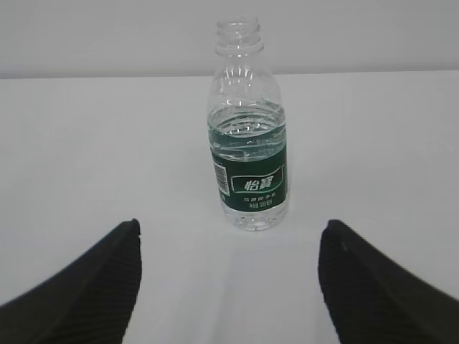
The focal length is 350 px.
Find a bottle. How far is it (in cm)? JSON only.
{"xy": [246, 118], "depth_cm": 25.5}
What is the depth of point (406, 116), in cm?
43.0
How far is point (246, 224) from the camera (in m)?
0.311
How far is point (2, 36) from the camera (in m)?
0.632
